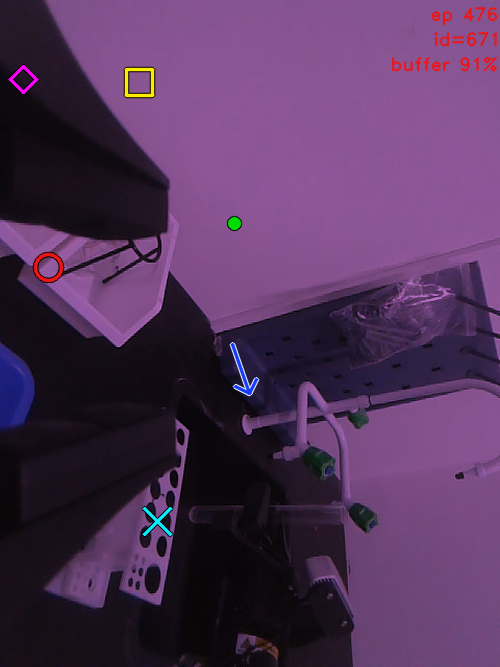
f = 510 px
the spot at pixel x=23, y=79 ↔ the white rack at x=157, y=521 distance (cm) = 63.1
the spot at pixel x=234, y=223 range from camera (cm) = 91.9
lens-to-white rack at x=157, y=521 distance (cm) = 62.7
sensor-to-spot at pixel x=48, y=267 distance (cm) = 61.0
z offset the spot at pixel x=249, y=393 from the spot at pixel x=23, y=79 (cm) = 103.2
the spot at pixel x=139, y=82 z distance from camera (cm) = 73.6
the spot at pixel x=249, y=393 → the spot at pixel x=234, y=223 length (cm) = 37.2
